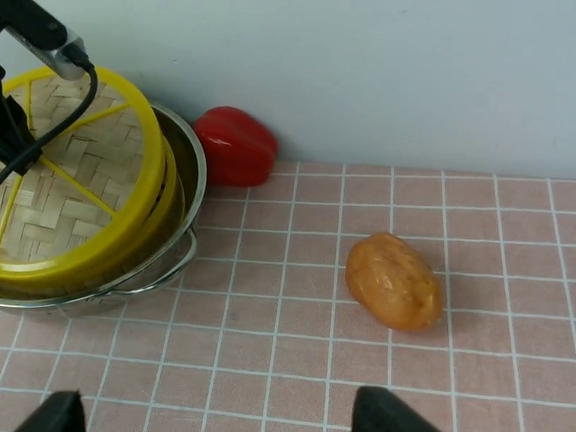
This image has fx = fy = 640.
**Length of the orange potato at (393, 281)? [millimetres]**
93

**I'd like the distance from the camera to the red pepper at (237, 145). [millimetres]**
643

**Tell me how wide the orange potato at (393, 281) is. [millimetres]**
63

